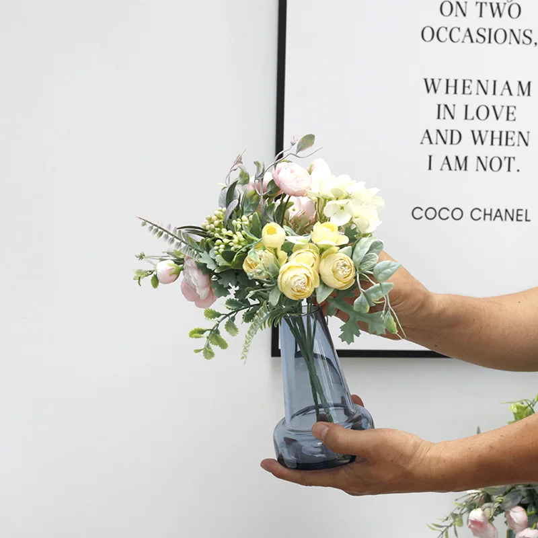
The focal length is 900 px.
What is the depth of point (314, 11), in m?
1.260
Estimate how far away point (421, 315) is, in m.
1.061
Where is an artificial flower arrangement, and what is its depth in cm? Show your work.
Position in the image: (280, 251)
Opposite edges: (136, 272), (380, 241)
Span in pixels = √((380 − 136)² + (272 − 241)²) = 246 px
True span ≈ 23.8 cm
Distance = focal length × true span ÷ span in pixels = 900 × 23.8 ÷ 246 = 87.1 cm
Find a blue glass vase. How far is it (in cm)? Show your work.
Position in the image: (313, 394)
Opposite edges: (309, 306), (317, 468)
Span in pixels = √((317 − 309)² + (468 − 306)²) = 162 px
True span ≈ 16.9 cm
Distance = focal length × true span ÷ span in pixels = 900 × 16.9 ÷ 162 = 93.9 cm
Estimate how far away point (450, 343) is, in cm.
111.5
